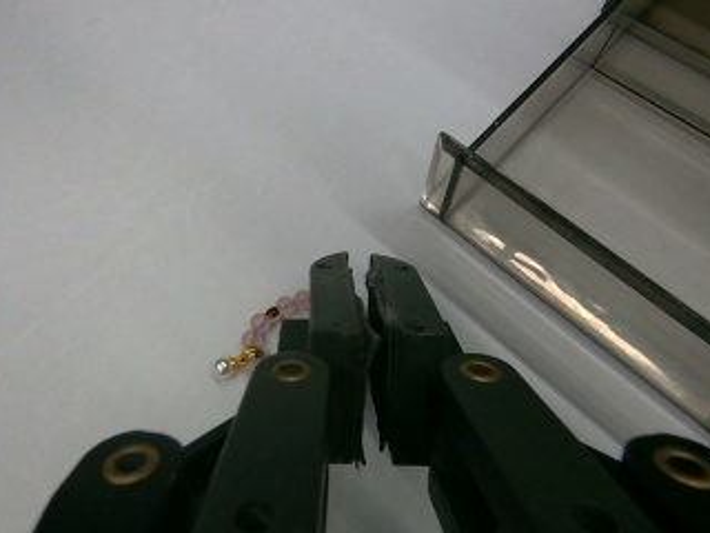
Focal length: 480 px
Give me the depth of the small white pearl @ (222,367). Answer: About 10.9 centimetres.
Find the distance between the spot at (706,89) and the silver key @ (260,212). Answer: Not in frame.
